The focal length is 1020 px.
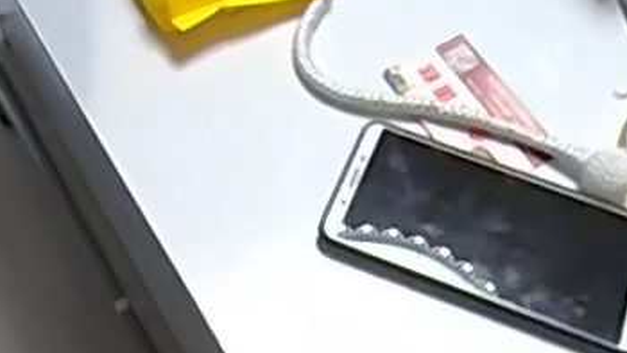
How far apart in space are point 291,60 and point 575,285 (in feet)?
0.608

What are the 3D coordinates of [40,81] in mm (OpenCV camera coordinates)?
(-271, -94, 1001)

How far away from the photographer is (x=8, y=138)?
3.807 feet

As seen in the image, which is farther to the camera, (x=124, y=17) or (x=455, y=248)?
(x=124, y=17)

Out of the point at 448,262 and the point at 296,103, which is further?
the point at 296,103

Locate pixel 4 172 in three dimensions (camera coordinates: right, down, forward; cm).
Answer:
(-36.4, -0.4, 119.7)

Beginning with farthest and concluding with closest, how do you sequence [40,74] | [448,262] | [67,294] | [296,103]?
1. [67,294]
2. [40,74]
3. [296,103]
4. [448,262]

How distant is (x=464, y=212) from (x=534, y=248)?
0.121 ft

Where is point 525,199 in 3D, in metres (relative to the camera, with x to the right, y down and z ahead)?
(0.105, 0.011, 0.509)

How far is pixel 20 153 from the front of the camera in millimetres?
1169

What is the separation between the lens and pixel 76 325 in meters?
1.238

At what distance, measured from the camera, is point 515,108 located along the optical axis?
0.550 metres

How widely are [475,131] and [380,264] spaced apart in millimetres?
93

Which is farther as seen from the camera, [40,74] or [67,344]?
[67,344]

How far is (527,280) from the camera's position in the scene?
0.481 meters

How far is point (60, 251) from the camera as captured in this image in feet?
3.931

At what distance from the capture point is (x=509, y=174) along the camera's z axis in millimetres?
516

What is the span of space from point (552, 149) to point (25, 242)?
2.788ft

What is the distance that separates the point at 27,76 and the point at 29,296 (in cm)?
36.6

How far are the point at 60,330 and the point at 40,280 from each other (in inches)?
2.70

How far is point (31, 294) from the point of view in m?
1.261

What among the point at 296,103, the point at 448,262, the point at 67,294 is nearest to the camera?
the point at 448,262

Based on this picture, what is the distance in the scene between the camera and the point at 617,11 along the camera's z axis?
58.0 cm
